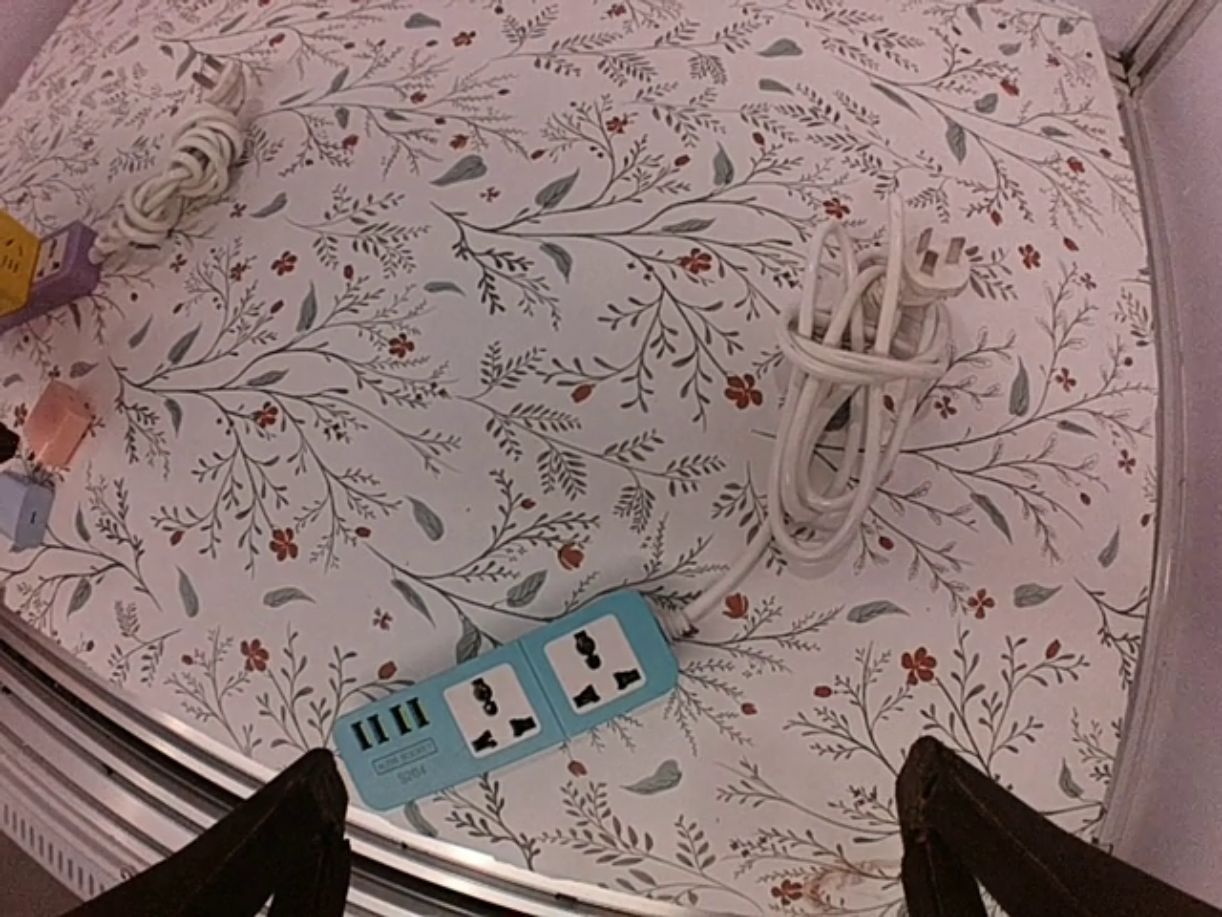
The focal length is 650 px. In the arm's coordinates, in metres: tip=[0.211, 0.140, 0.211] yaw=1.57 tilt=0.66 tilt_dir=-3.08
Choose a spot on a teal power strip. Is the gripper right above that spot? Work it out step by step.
Teal power strip: pixel (600, 660)
Where the gripper would land: (641, 676)
Gap right in the image ≈ -0.017 m
Gap up in the image ≈ 0.007 m
Image right, in the arm's axes = (cos(yaw), sin(yaw)) = (cos(1.57), sin(1.57)) = (0.001, 1.000)
Image up, in the arm's axes = (-sin(yaw), cos(yaw)) = (-1.000, 0.001)
Move = gap right × image right + gap up × image up = -0.017 × (0.001, 1.000) + 0.007 × (-1.000, 0.001) = (-0.007, -0.017) m
Target = tip + move = (0.211, 0.140) + (-0.007, -0.017) = (0.204, 0.123) m
Distance to move = √((-0.007)² + (-0.017)²) = 0.018 m
Lined up (within 0.02 m)? 0.018 < 0.02, so yes
